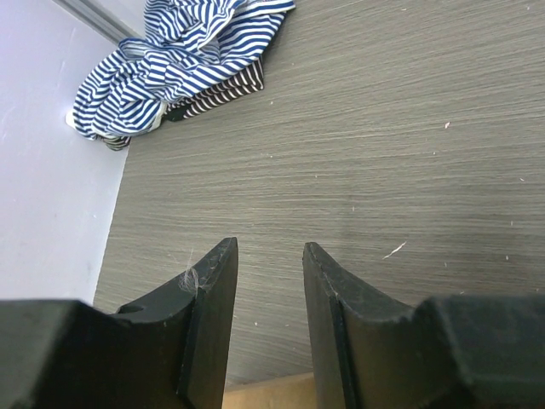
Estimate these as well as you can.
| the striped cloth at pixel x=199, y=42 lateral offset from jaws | Left by 87 mm |
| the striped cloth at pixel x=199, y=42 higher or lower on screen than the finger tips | Higher |
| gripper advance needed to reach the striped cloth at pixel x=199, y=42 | 323 mm |
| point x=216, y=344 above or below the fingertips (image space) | Below |
